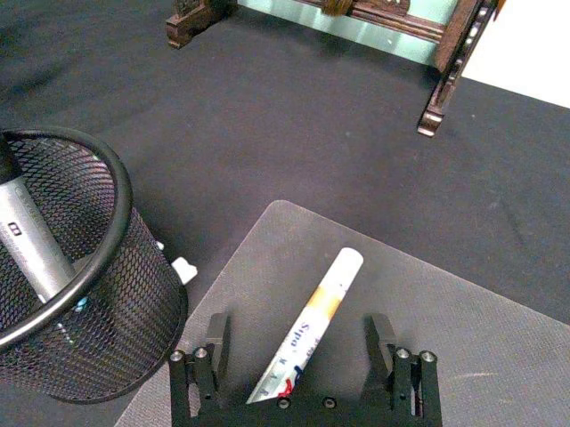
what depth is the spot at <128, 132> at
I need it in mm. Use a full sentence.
The range from the camera to the spot at <128, 132> is 272 millimeters.
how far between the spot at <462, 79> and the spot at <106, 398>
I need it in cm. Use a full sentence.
The real-world distance between the spot at <462, 79> and the spot at <106, 398> is approximately 36.5 centimeters.
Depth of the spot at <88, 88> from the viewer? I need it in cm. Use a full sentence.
The camera sees the spot at <88, 88> at a depth of 30.2 centimeters.
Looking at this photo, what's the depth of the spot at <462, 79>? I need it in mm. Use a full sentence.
The range from the camera to the spot at <462, 79> is 324 millimeters.
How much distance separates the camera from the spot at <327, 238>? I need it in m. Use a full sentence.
The distance between the lens and the spot at <327, 238> is 0.220 meters.
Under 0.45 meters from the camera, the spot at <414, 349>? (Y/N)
Y.
